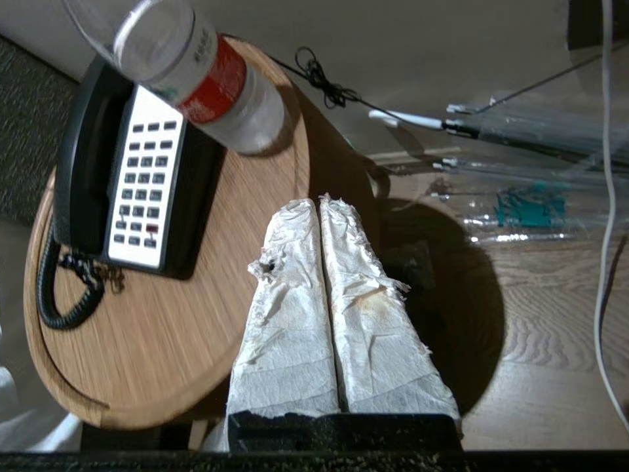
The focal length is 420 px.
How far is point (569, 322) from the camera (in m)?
0.696
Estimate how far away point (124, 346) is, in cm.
39.9
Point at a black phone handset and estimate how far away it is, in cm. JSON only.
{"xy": [134, 185], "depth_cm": 38.5}
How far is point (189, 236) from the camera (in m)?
0.370
